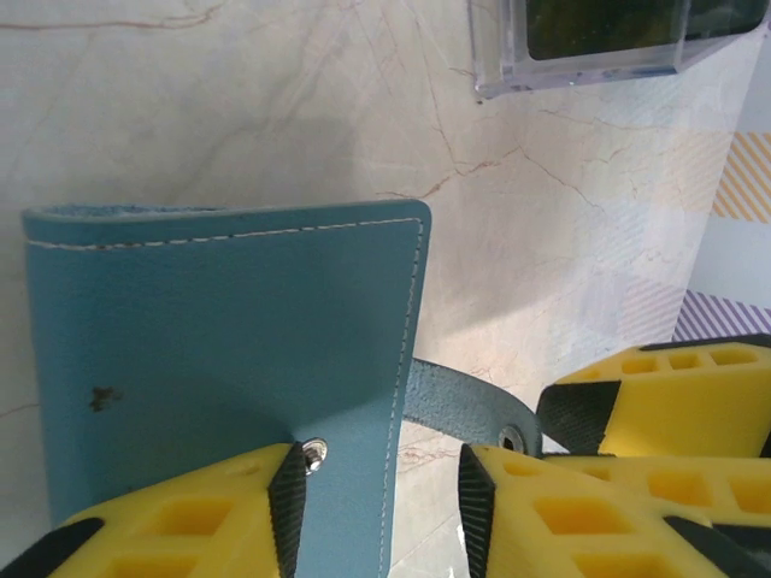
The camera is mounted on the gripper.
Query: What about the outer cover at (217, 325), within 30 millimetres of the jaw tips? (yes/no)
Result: no
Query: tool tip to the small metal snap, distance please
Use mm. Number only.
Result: 15
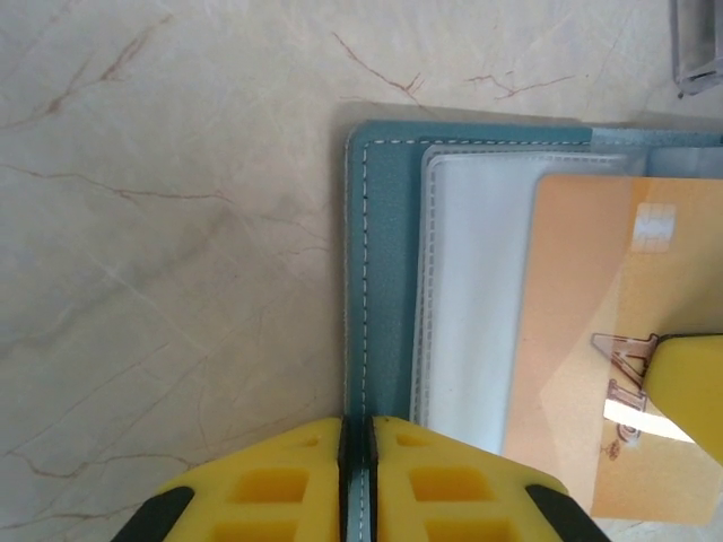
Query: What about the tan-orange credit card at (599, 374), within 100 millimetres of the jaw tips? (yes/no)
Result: yes
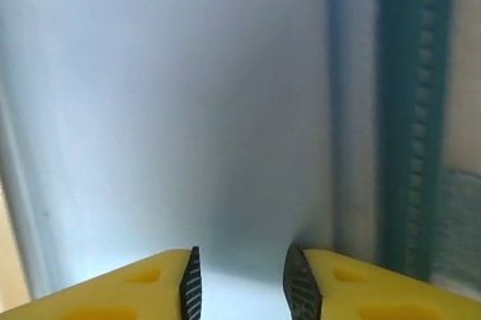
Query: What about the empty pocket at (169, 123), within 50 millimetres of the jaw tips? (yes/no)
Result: yes
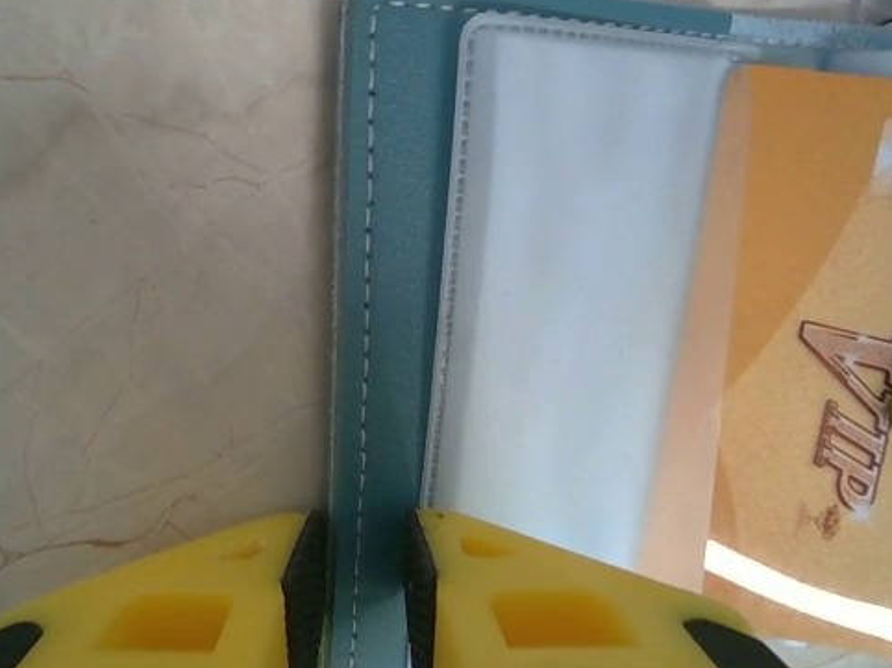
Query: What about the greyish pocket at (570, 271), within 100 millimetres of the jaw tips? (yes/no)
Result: yes
